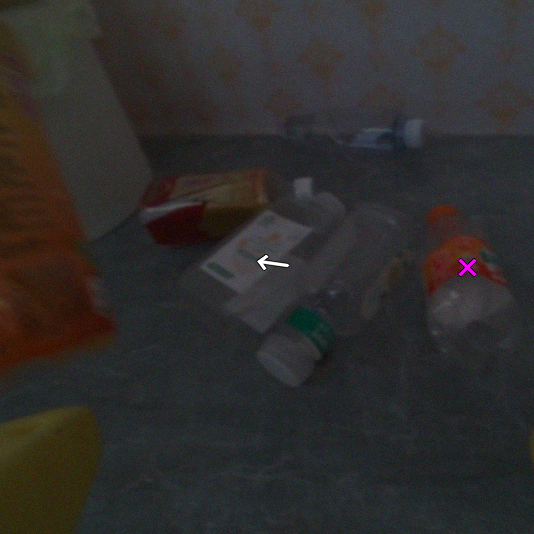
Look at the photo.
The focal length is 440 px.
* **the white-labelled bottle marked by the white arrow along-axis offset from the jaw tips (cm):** 26.2
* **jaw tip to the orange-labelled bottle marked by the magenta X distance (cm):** 23.9
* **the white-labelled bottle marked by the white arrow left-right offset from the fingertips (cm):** left 4.6
